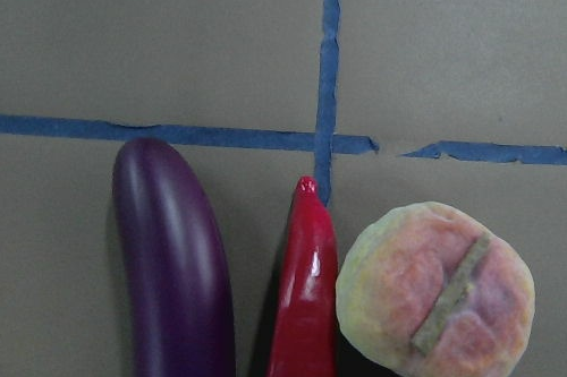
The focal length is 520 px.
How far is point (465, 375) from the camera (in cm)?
18.7
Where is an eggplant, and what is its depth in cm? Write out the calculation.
Position in the image: (175, 263)
Endpoints: (128, 290), (230, 281)
Span in the image = sqrt((230 - 128)^2 + (290 - 281)^2) = 102 px
Real span: about 4.2 cm
Distance = focal length * real span / span in the image = 520 * 4.2 / 102 = 21.4 cm
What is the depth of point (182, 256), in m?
0.221
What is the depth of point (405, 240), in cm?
19.7
